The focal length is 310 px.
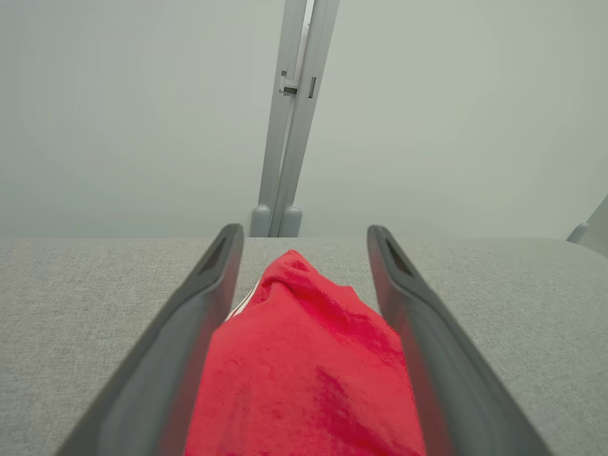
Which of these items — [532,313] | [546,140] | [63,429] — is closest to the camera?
[63,429]

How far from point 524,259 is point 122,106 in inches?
25.81

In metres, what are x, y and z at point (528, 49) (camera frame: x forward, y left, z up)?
(0.567, -0.427, 0.339)

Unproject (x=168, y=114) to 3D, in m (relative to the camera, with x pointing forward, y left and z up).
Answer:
(0.500, 0.227, 0.190)

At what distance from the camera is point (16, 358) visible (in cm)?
18.5

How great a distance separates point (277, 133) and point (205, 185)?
171 mm

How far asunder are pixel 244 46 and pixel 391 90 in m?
0.272

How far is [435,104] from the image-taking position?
594 millimetres

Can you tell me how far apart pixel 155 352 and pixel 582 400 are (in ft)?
1.134

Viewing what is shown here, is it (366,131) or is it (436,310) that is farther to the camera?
(366,131)

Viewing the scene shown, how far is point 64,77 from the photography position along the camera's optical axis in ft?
1.427

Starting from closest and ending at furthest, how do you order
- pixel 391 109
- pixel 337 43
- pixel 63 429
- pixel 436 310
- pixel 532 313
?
pixel 436 310
pixel 63 429
pixel 532 313
pixel 337 43
pixel 391 109

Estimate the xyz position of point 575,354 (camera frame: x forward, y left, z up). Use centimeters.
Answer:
(29.9, -26.4, -12.3)

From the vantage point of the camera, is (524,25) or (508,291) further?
(524,25)

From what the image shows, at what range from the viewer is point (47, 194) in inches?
20.87

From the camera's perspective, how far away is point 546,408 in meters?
0.239

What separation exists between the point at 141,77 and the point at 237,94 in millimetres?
148

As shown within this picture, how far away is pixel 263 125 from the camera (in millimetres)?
546

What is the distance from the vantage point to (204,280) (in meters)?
0.081

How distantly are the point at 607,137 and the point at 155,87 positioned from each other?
3.351 feet

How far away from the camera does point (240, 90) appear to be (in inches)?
19.78

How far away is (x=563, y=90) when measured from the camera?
635mm

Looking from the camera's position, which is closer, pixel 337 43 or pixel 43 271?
pixel 43 271
